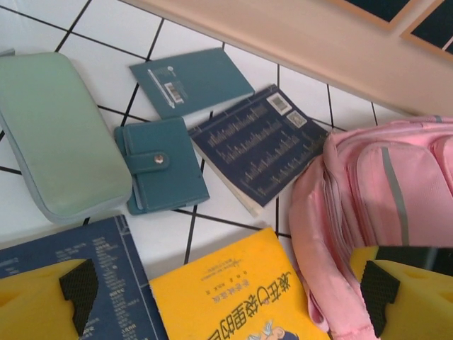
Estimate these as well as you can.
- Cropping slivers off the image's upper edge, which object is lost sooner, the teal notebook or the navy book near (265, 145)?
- The teal notebook
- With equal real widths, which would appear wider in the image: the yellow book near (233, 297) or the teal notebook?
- The yellow book
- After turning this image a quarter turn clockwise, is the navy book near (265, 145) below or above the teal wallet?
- Below
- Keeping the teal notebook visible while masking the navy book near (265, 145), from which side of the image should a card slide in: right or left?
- Right
